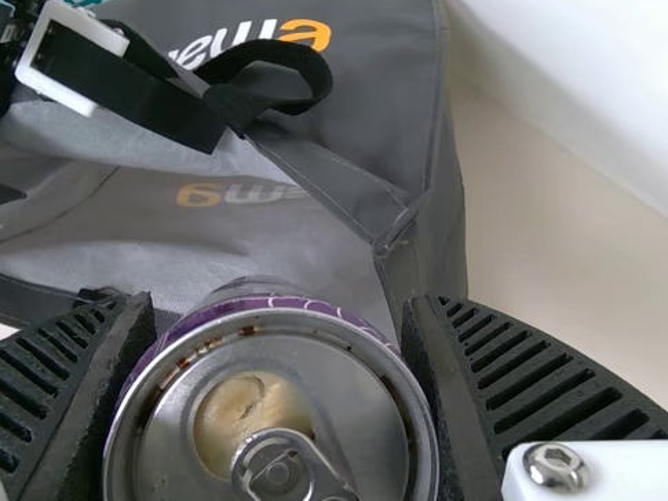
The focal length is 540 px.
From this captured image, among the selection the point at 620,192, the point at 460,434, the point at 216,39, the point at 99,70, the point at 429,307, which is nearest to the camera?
the point at 460,434

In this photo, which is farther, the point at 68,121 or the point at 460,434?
the point at 68,121

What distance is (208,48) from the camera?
377mm

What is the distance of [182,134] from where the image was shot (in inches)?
10.42

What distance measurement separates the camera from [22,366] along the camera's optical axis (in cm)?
8.6

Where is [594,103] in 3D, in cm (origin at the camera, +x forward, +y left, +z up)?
(42.9, -20.3, 11.4)

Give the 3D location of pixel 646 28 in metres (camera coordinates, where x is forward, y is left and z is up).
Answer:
(0.355, -0.201, 0.143)

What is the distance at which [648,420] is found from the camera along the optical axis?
0.076 metres

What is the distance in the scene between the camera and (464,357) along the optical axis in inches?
3.67

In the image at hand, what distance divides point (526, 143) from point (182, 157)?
342 millimetres

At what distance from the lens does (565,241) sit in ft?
1.482

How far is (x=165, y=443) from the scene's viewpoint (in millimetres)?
84

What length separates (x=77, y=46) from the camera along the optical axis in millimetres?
229

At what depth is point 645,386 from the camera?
0.387m

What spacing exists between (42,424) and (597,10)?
419mm

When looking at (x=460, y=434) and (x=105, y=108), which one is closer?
(x=460, y=434)

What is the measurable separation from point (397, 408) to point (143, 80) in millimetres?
207

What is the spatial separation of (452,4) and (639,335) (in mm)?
320

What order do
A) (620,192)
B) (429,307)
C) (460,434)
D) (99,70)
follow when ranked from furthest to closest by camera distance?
(620,192) → (99,70) → (429,307) → (460,434)

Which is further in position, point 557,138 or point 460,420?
point 557,138

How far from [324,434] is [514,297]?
0.376 m

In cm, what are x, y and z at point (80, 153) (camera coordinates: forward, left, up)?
(27.9, 13.2, 5.0)

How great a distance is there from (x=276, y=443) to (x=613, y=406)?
5.0 cm
